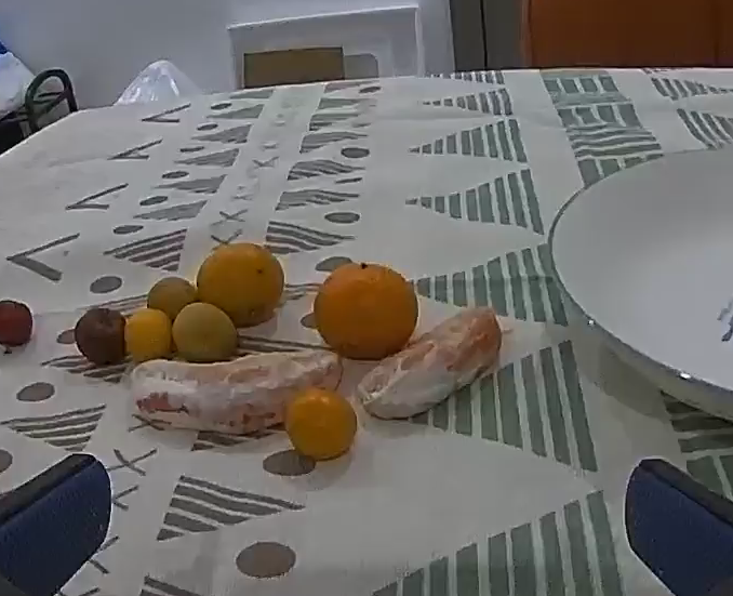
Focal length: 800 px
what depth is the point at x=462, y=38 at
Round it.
71 inches, roughly.
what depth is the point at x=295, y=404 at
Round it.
11 inches, roughly.
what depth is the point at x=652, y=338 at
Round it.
12 inches, roughly.
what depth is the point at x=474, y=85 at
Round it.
24 inches, roughly.
